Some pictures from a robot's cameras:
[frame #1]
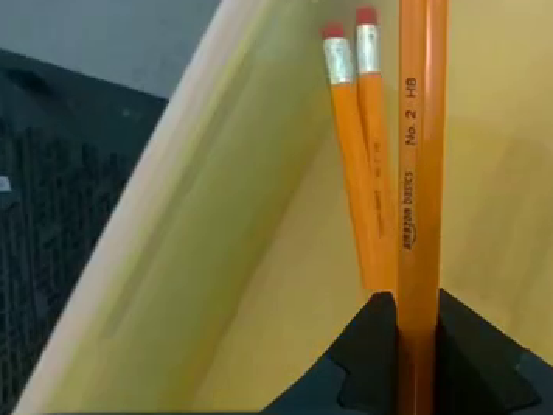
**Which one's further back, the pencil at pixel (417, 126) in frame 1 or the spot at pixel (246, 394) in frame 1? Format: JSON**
{"estimate": "spot at pixel (246, 394) in frame 1"}

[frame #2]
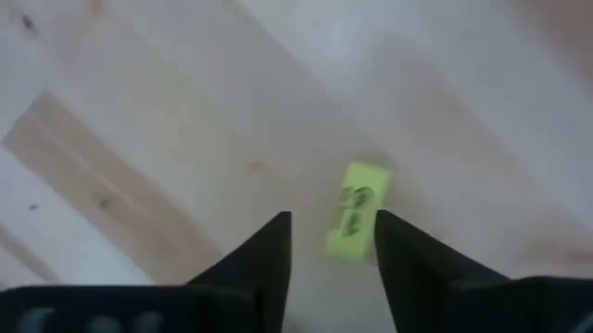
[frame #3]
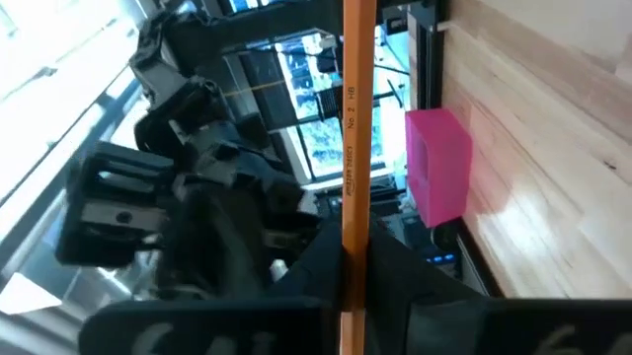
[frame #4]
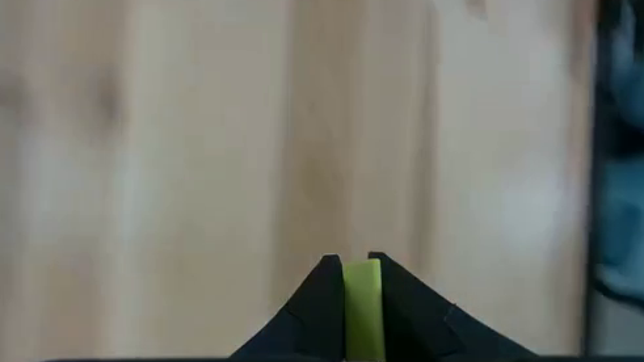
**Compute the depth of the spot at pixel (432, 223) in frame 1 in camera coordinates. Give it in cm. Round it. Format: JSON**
{"estimate_cm": 8}

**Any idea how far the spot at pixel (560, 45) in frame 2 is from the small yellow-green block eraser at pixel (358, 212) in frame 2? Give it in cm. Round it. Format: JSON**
{"estimate_cm": 13}

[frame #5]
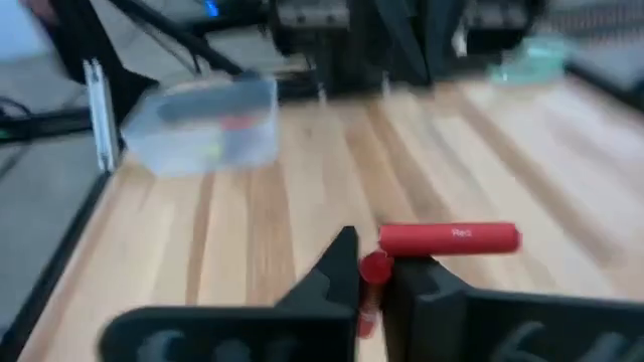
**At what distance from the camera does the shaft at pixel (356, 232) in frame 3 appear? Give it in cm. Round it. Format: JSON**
{"estimate_cm": 8}

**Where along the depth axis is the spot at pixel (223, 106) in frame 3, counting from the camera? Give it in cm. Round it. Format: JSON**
{"estimate_cm": 30}

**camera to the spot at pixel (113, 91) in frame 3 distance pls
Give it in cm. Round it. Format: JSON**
{"estimate_cm": 292}

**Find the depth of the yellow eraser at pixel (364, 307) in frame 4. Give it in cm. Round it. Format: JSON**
{"estimate_cm": 9}

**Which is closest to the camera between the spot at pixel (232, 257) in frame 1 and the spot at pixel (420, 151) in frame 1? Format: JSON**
{"estimate": "spot at pixel (420, 151) in frame 1"}

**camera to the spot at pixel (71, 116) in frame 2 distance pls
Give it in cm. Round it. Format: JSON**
{"estimate_cm": 15}

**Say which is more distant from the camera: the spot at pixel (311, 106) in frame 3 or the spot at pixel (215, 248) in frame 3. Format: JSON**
{"estimate": "spot at pixel (311, 106) in frame 3"}

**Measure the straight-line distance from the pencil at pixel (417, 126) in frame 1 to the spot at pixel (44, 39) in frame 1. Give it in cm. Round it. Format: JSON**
{"estimate_cm": 137}

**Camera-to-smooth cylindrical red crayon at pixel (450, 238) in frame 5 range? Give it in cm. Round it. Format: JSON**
{"estimate_cm": 8}

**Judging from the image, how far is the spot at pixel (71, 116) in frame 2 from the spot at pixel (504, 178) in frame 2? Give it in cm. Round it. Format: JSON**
{"estimate_cm": 22}

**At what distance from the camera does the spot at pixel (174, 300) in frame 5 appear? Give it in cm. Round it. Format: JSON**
{"estimate_cm": 30}

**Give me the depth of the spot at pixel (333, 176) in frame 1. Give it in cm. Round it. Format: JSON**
{"estimate_cm": 17}

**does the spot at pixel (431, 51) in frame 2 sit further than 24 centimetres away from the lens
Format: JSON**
{"estimate": false}

